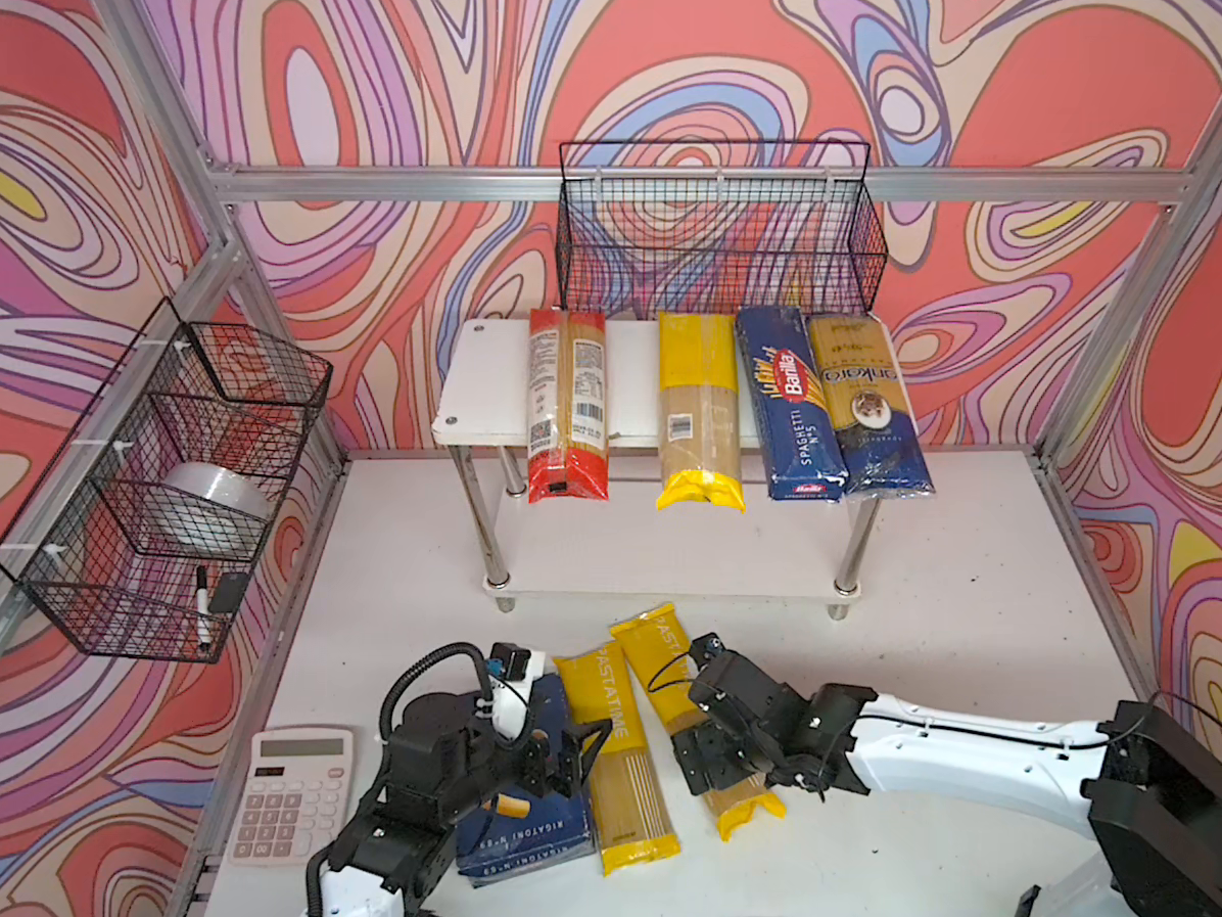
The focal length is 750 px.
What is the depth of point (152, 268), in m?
0.833
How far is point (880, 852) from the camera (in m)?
0.839
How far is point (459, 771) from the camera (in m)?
0.653
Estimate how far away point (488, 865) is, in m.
0.766
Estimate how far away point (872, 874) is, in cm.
83.0
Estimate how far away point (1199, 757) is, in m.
0.475
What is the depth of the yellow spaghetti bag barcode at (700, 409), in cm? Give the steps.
Opposite edges: (659, 409), (740, 409)
Real size ~ 8.2 cm
Size in the image = 740 - 659 = 81 px
Depth = focal length * real size / size in the image = 750 * 8.2 / 81 = 75.9 cm
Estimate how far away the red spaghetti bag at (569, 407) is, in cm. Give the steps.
Opposite edges: (526, 407), (612, 407)
Real size ~ 8.7 cm
Size in the image = 612 - 526 = 86 px
Depth = focal length * real size / size in the image = 750 * 8.7 / 86 = 75.9 cm
